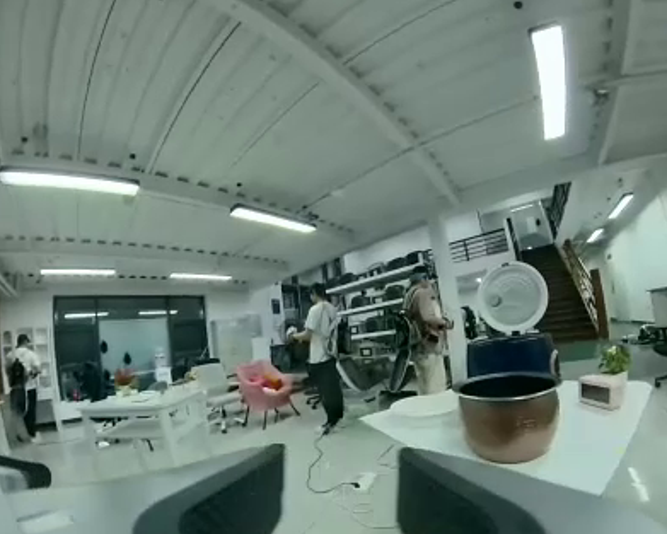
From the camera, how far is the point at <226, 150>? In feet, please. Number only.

7.8

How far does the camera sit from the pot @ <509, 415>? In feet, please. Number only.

1.1

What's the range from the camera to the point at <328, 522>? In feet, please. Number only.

3.1

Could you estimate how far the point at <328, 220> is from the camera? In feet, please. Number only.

13.8

